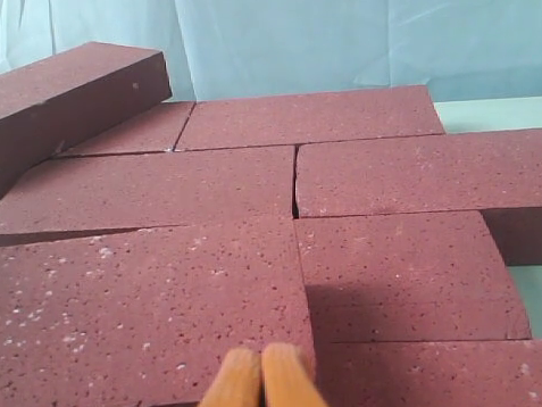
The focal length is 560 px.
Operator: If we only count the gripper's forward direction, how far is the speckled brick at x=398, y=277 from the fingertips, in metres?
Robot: 0.199 metres
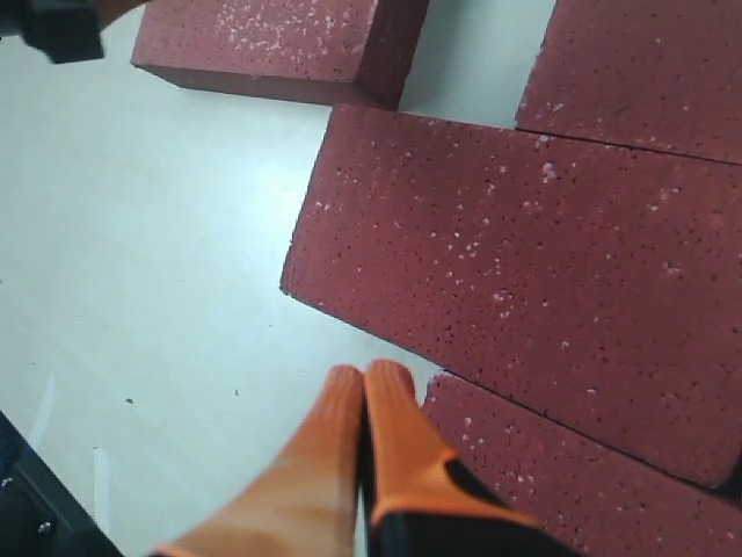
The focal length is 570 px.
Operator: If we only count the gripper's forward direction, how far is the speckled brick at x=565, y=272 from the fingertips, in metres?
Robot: 0.126 metres
